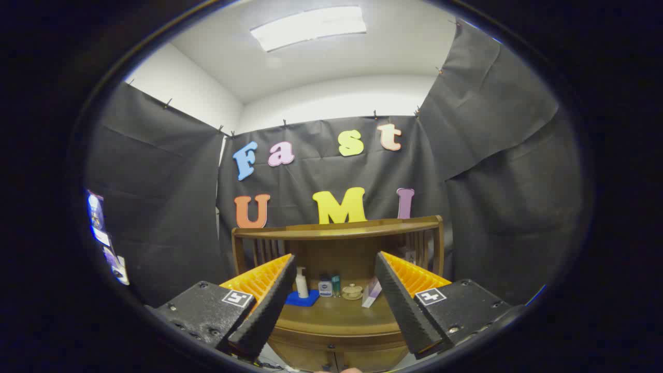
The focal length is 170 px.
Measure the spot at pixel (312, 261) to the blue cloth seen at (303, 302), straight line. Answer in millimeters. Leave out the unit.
226
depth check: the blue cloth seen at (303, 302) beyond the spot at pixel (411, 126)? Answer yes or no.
No.
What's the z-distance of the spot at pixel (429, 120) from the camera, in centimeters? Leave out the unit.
99.7
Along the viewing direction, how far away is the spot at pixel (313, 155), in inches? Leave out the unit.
44.5
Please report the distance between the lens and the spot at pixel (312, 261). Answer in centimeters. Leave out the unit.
67.4
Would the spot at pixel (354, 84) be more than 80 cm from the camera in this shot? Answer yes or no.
Yes.
